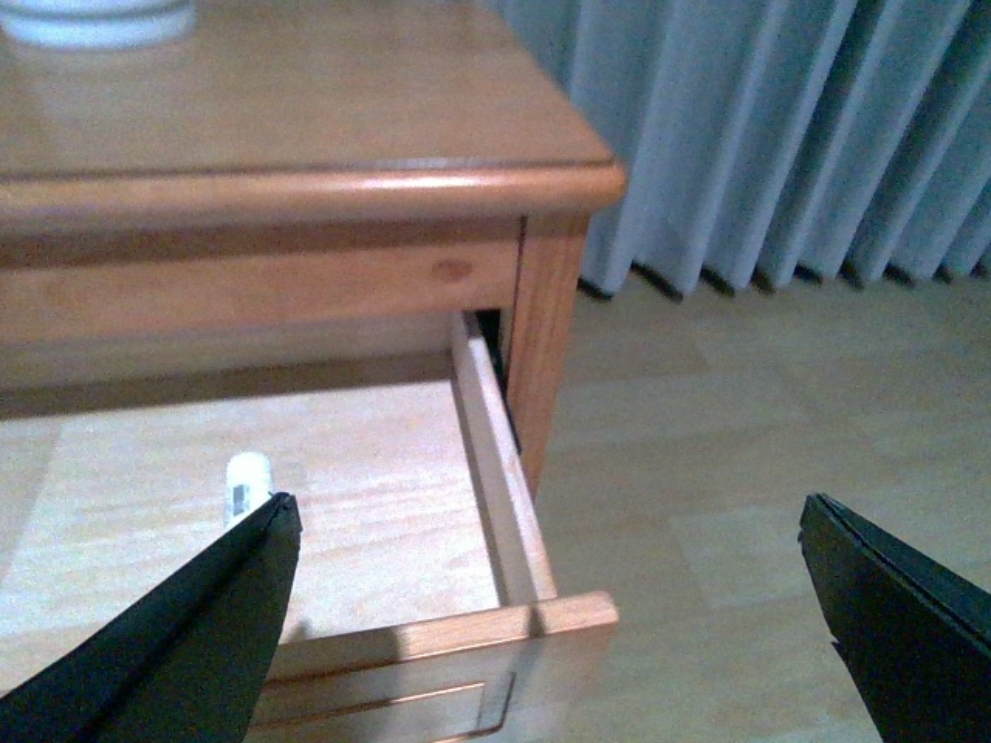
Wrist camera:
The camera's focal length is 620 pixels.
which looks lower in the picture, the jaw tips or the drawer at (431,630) the drawer at (431,630)
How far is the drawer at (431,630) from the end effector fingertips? about 15.2cm
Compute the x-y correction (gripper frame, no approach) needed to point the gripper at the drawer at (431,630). 3.2cm to the left, then 12.8cm down
